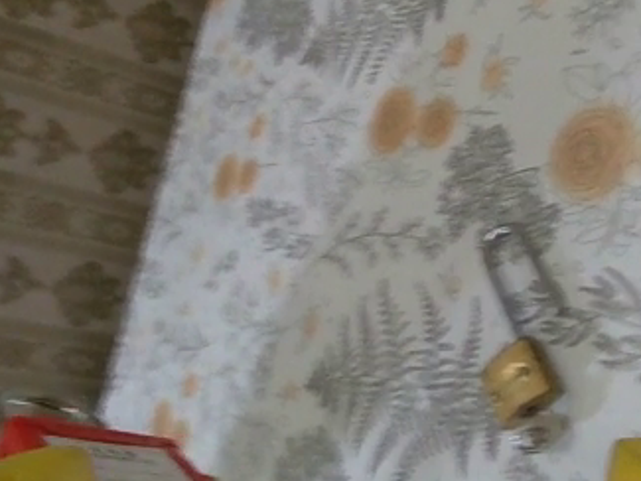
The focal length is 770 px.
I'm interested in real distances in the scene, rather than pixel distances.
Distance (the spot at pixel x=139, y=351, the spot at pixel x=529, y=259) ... 46 centimeters
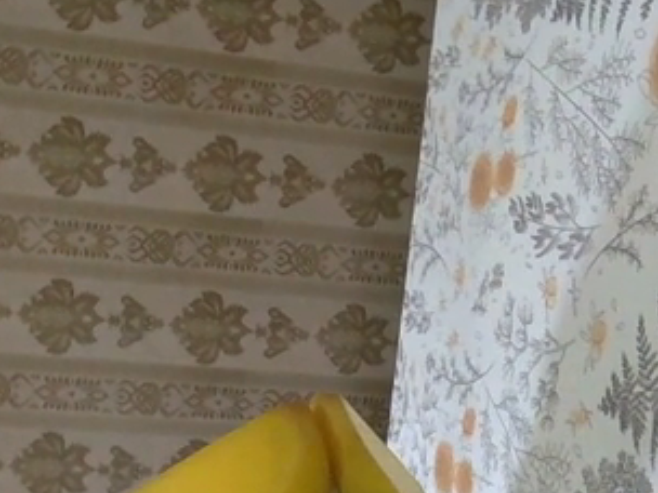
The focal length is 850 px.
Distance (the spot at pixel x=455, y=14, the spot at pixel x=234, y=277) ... 30 centimeters
